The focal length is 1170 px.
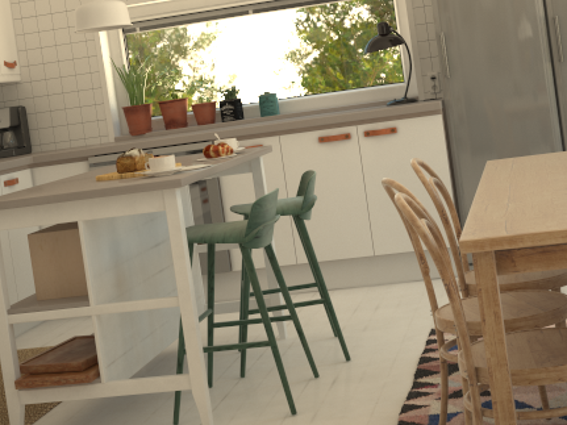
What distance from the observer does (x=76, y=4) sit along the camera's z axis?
6.91 meters

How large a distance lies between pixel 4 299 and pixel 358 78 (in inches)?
126

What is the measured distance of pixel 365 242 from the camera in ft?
20.3

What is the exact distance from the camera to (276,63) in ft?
22.6

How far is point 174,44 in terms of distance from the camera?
23.0 feet

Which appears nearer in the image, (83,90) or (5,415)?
(5,415)

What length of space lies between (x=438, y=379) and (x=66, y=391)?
131cm

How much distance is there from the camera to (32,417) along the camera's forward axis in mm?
4516

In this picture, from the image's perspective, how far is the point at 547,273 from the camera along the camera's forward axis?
3713 mm

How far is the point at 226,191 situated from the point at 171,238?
2.34 meters

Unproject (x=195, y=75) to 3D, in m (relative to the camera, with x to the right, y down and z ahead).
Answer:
(-0.53, -0.83, 7.00)

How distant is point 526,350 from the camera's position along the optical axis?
2799mm

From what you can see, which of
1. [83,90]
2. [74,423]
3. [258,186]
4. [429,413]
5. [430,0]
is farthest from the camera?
[83,90]

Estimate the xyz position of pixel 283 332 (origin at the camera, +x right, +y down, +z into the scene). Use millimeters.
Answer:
(1, 531, 5262)

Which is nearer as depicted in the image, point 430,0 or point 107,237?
point 107,237

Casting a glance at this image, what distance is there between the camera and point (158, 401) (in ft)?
14.8

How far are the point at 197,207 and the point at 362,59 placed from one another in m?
1.35

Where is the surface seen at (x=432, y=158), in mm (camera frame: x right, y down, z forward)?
(773, -281, 6046)

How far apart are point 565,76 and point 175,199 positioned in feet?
8.94

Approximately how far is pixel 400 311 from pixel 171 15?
2.52 m

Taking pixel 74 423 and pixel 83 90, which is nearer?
pixel 74 423

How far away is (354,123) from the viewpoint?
20.1 ft

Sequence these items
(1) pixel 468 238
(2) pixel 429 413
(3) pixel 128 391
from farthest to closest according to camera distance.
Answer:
(3) pixel 128 391 > (2) pixel 429 413 > (1) pixel 468 238
